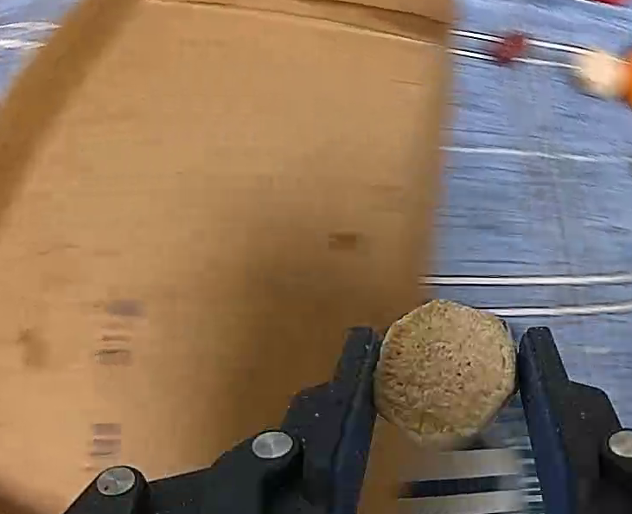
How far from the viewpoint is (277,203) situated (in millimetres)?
232

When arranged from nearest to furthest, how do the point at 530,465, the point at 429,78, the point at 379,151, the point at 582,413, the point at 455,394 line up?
1. the point at 582,413
2. the point at 455,394
3. the point at 530,465
4. the point at 379,151
5. the point at 429,78

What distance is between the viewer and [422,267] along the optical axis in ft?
0.617

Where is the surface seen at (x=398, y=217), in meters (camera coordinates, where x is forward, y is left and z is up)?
(0.228, -0.036, 0.017)

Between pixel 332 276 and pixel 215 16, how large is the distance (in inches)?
7.09

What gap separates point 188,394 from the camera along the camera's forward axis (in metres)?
0.195

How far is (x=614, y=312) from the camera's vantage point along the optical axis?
0.206m

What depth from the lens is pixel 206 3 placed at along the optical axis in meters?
0.296

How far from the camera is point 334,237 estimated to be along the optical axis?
224mm

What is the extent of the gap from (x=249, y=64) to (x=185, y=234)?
104mm

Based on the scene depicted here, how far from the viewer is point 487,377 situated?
3.99 inches

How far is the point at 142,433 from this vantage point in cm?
18.8

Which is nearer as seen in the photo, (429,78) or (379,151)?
(379,151)

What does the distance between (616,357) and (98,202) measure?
240 millimetres

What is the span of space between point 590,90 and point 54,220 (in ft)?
0.946

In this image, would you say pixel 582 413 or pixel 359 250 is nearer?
pixel 582 413

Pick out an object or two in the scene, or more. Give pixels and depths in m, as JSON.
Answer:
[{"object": "cardboard tray", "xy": [176, 175], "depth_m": 0.239}, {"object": "round brown fruit", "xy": [443, 379], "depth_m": 0.104}]

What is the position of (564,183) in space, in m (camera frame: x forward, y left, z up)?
(0.237, -0.121, 0.036)
